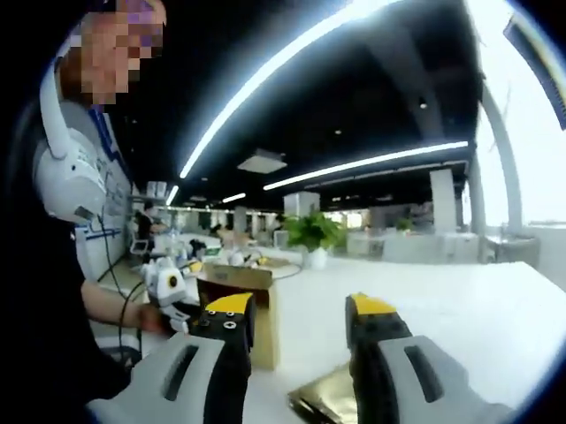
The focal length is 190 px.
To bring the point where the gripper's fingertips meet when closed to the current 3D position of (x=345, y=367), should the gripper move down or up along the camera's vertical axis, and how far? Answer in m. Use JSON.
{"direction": "down", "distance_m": 0.154}

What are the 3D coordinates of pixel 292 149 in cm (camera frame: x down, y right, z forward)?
(-140.1, -11.5, 403.7)

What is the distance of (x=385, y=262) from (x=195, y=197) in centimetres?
618.6

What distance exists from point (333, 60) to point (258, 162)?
2.981 metres

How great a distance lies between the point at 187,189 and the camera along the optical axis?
564.7 centimetres

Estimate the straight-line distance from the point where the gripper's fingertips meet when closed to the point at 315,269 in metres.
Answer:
0.923

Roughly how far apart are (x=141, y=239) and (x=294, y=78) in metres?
3.944

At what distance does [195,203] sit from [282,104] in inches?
184.71

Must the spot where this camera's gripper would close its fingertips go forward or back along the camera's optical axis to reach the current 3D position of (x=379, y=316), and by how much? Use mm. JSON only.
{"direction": "back", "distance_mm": 53}

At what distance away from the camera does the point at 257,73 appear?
1.578 metres

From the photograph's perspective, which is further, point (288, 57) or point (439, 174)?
point (439, 174)

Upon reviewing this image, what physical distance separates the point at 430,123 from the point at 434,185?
290.7 cm

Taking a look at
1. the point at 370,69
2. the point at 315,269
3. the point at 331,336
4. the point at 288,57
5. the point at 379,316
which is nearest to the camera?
the point at 379,316

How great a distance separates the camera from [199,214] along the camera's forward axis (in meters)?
5.699

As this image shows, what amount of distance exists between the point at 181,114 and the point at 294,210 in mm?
4420

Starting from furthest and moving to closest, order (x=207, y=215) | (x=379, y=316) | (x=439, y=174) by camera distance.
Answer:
(x=207, y=215), (x=439, y=174), (x=379, y=316)

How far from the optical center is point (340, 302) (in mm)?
518

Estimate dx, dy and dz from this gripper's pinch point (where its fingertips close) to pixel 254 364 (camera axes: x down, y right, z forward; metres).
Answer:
(0.189, -0.081, 0.093)

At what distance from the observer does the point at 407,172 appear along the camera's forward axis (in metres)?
5.142

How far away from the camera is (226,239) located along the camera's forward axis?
5.129 ft

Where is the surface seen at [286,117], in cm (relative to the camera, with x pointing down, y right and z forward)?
(-161.6, -19.4, 292.0)

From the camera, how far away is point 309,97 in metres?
2.417

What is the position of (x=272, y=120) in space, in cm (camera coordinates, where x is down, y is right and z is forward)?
(-160.9, -43.1, 299.0)

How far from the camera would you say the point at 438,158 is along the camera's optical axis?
13.471 ft

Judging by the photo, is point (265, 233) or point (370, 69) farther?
point (265, 233)

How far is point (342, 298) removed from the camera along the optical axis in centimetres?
55.5

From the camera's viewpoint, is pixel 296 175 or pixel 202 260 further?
pixel 296 175
